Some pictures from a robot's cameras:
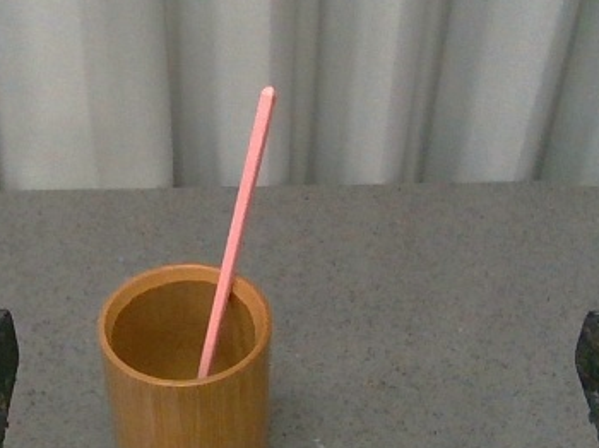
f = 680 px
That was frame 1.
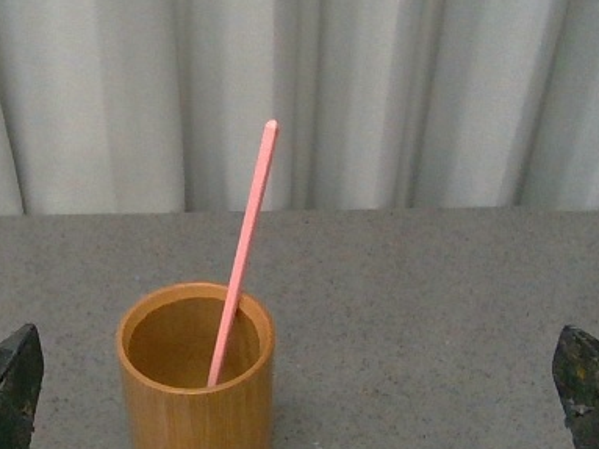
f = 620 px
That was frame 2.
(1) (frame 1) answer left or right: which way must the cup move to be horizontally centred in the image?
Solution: right
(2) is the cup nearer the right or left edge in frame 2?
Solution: left
